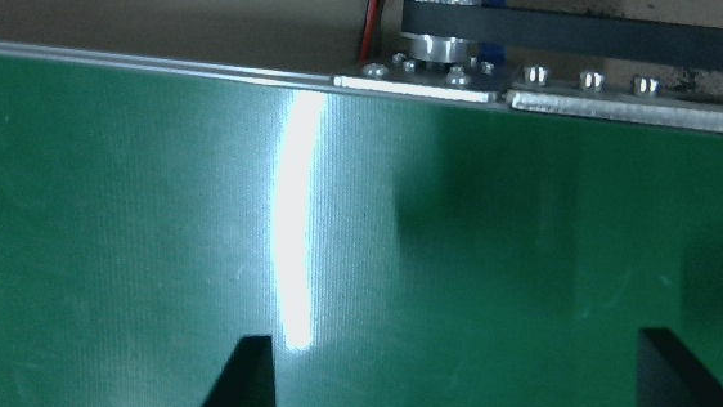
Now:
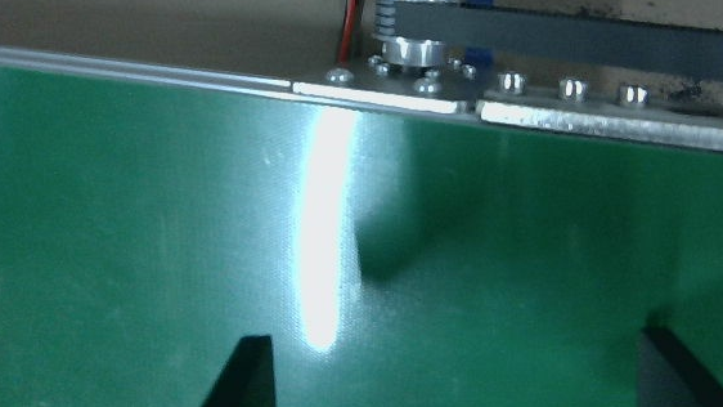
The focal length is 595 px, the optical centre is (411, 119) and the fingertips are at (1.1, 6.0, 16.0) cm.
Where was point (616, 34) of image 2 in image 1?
[629, 31]
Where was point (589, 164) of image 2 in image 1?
[607, 146]
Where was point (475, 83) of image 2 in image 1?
[495, 77]
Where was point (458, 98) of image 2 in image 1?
[488, 89]
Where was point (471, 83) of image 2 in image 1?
[491, 77]
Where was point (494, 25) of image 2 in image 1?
[518, 23]
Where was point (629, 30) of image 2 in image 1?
[640, 28]
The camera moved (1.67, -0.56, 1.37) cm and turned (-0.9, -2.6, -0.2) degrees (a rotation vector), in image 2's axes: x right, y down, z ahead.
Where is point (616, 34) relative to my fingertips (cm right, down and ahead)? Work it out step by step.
In image 1: (629, 31)
Lens distortion: small
With the camera's turn undone = (629, 31) rotated by (0.9, 2.6, 0.2) degrees = (661, 21)
Shift in x = 661 − 616 = 45 px
Pixels from centre = 661 − 411 = 250 px
Depth = (focal length × move right − pixels from centre × move ahead) ÷ shift = (595 × 1.67 − 250 × 1.37) ÷ 45 = (993.65 − 342.5) ÷ 45 = 651.15 ÷ 45 = 14.5 cm
Right of the camera = (x − centre x) × depth ÷ focal length = (616 − 411) × 14.5 ÷ 595 = 5.0 cm
Down from the camera = (y − centre y) × depth ÷ focal length = (34 − 119) × 14.5 ÷ 595 = -2.1 cm
Offset = (right, down, depth) − fingertips = (5.0, -2.1, 14.5) − (1.1, 6.0, 16.0) = (3.9, -8.1, -1.5) cm
If I closed now, would that point be between the fingertips? no
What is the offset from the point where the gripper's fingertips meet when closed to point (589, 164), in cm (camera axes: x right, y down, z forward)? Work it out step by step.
In image 1: (607, 146)
Lens distortion: small
With the camera's turn undone = (607, 146) rotated by (0.9, 2.6, 0.2) degrees = (637, 138)
Shift in x = 637 − 589 = 48 px
Pixels from centre = 637 − 411 = 226 px
Depth = (focal length × move right − pixels from centre × move ahead) ÷ shift = (595 × 1.67 − 226 × 1.37) ÷ 48 = (993.65 − 309.62) ÷ 48 = 684.03 ÷ 48 = 14.3 cm
Right of the camera = (x − centre x) × depth ÷ focal length = (589 − 411) × 14.3 ÷ 595 = 4.3 cm
Down from the camera = (y − centre y) × depth ÷ focal length = (164 − 119) × 14.3 ÷ 595 = 1.1 cm
Offset = (right, down, depth) − fingertips = (4.3, 1.1, 14.3) − (1.1, 6.0, 16.0) = (3.2, -4.9, -1.7) cm
If I closed now, would that point be between the fingertips? no
